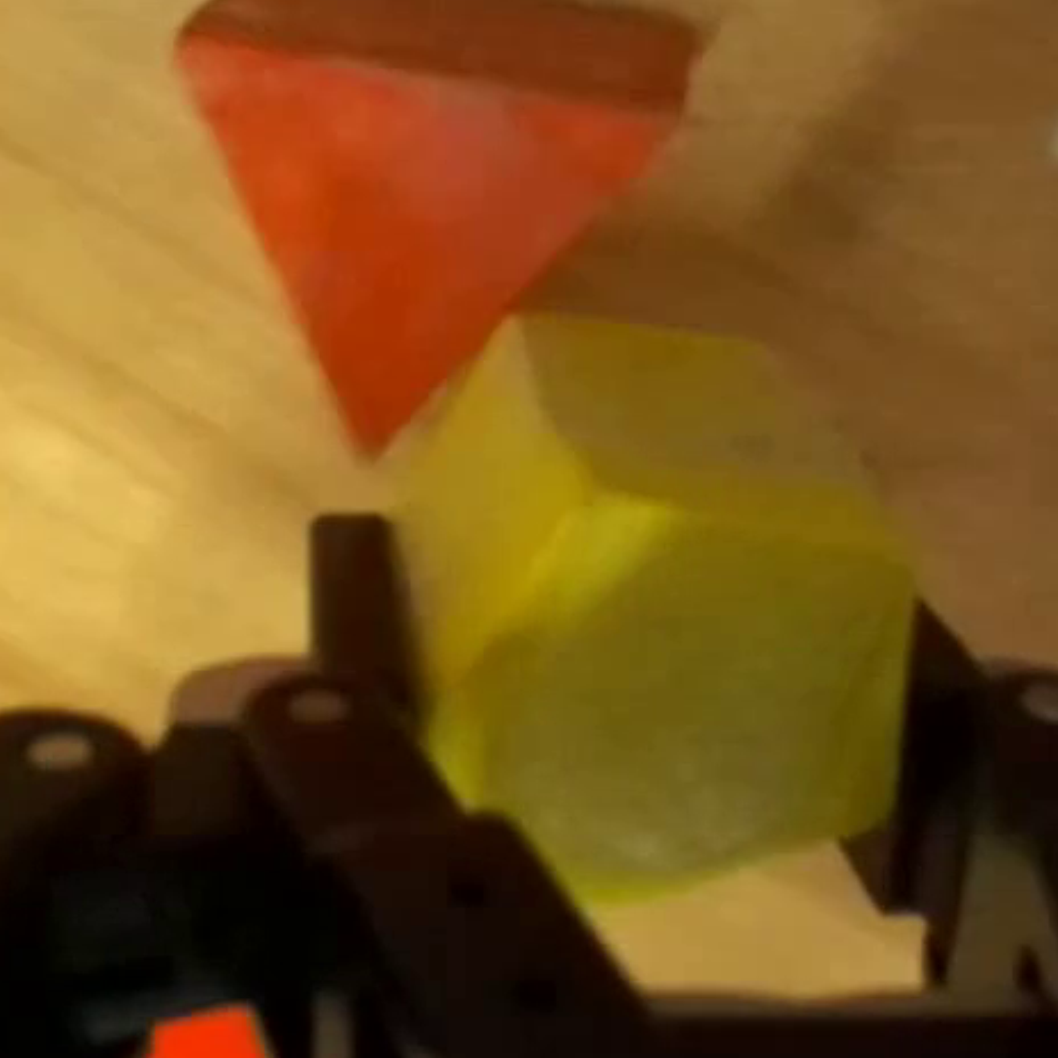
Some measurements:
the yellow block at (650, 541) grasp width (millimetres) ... 39
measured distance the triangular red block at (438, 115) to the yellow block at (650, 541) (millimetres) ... 52
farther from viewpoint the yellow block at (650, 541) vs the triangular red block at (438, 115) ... triangular red block
